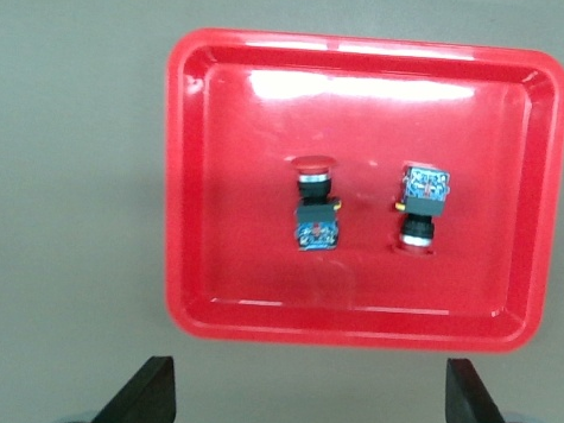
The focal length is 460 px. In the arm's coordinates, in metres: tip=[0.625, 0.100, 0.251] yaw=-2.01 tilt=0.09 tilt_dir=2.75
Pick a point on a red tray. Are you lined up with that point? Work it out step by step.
Red tray: at (230, 260)
Spot straight below the gripper: (327, 222)
Offset right in the image ≈ -0.089 m
Offset up in the image ≈ -0.041 m
Image right, in the arm's axes = (cos(yaw), sin(yaw)) = (cos(-2.01), sin(-2.01)) = (-0.425, -0.905)
Image up, in the arm's axes = (-sin(yaw), cos(yaw)) = (0.905, -0.425)
Move = offset right * image right + offset up * image up = -0.089 * (-0.425, -0.905) + (-0.041) * (0.905, -0.425) = (0.001, 0.098) m
Target = tip + move = (0.625, 0.100) + (0.001, 0.098) = (0.626, 0.198) m
Distance to move = sqrt(0.001^2 + 0.098^2) = 0.098 m
Lined up (within 0.02 m)? 0.098 >= 0.02, so no
